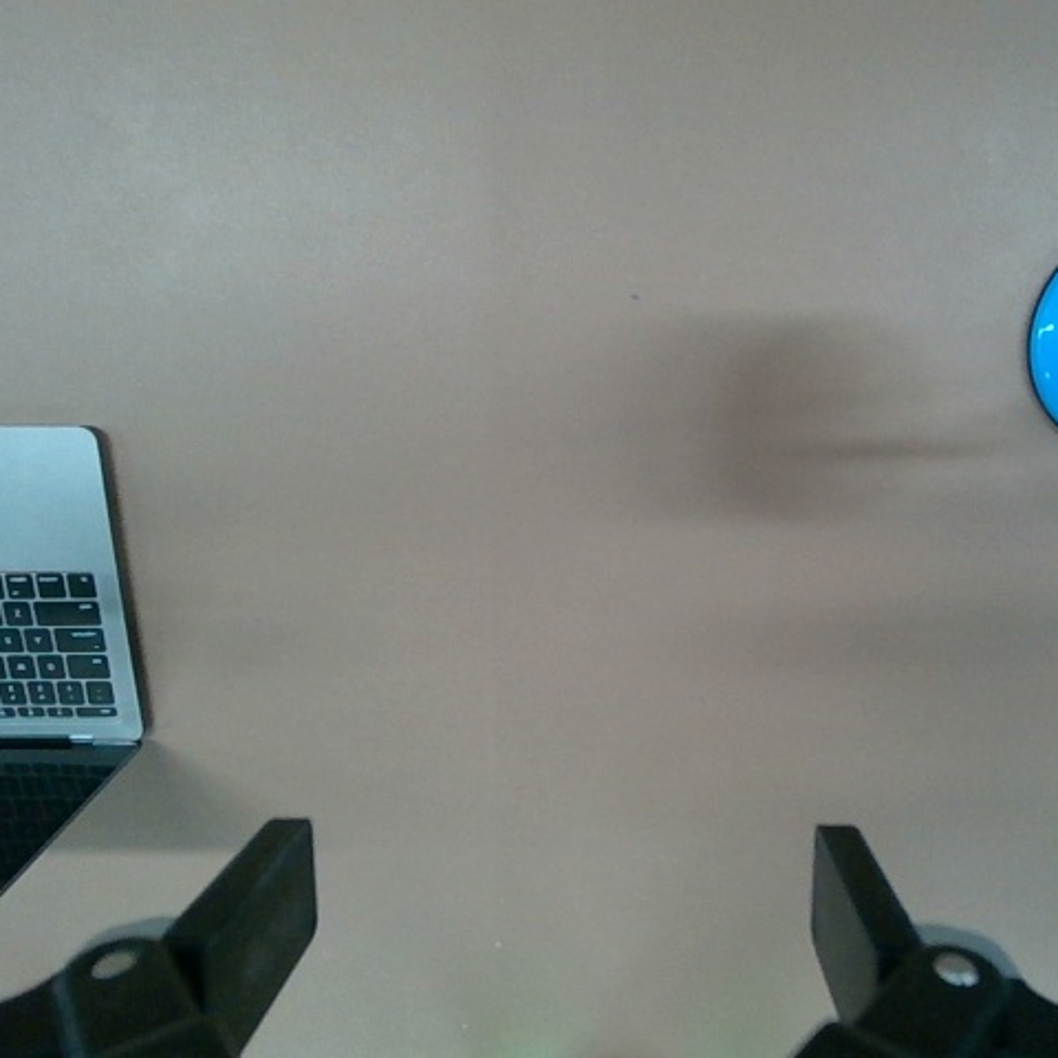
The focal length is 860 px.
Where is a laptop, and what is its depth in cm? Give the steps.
Position in the image: (27, 638)
Edges: (29, 428), (29, 860)
Span in the image = 860 − 428 = 432 px
Real span ≈ 25.0 cm
Distance from the camera = focal length × real span ÷ span in the image = 860 × 25.0 ÷ 432 = 49.8 cm
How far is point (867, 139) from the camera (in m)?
0.489
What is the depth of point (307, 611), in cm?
55.2
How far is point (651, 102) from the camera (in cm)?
48.1
